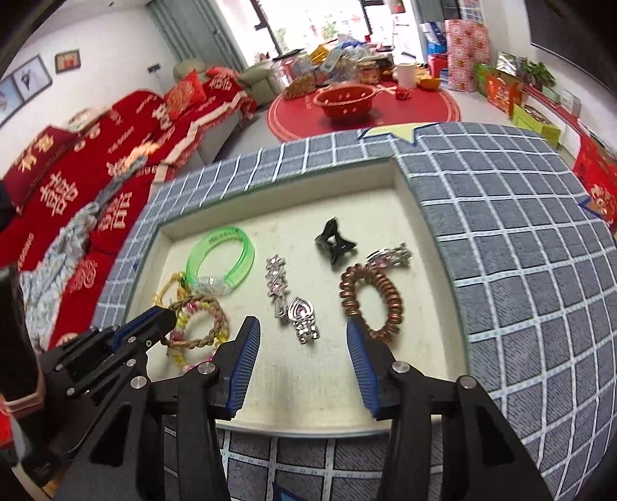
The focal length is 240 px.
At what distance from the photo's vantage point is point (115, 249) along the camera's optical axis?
27.70 inches

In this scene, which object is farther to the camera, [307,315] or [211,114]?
[211,114]

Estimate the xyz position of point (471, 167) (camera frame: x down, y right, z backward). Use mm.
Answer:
(-109, 192, -201)

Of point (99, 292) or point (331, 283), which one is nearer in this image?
point (331, 283)

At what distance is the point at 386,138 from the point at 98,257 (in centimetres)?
98.4

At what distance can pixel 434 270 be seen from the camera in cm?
14.5

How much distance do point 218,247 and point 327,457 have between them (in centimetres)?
21.9

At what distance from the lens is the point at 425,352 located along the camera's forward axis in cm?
13.2

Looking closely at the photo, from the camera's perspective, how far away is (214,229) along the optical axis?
0.874 feet

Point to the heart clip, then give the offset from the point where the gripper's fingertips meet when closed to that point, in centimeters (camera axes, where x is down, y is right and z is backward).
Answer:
(302, 318), offset (0.3, 0.0, -4.0)

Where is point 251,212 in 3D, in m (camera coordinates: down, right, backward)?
(-0.055, -0.054, -0.249)

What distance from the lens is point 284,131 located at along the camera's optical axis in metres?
0.640

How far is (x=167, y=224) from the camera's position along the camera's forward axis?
0.866ft

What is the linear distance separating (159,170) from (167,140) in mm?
374

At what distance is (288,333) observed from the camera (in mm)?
168

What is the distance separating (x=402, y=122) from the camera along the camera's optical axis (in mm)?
496

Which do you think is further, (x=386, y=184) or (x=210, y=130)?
(x=210, y=130)

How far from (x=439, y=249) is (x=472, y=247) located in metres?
0.057
